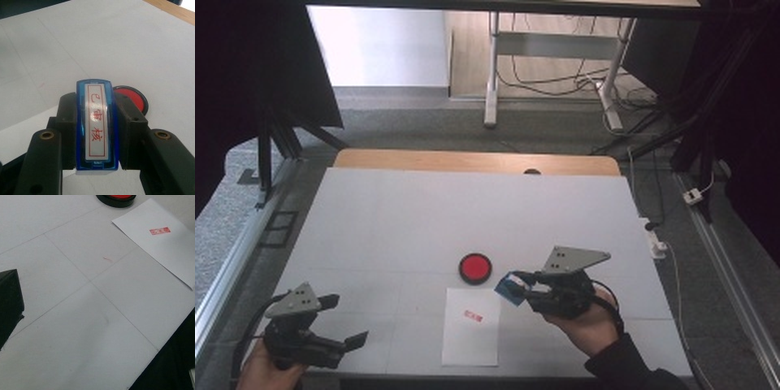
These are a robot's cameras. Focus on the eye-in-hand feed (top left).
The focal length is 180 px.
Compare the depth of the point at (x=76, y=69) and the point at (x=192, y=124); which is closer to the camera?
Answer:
the point at (x=192, y=124)
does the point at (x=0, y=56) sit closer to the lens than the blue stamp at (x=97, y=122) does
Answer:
no
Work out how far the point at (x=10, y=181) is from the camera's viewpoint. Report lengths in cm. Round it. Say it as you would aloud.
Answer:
six centimetres
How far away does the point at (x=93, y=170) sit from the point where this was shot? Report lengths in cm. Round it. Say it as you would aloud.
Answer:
eight centimetres
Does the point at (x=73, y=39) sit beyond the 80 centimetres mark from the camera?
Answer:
no
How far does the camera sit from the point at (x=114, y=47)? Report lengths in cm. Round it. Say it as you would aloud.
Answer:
thirty-eight centimetres
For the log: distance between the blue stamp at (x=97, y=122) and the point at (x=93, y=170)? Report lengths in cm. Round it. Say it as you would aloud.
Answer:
two centimetres
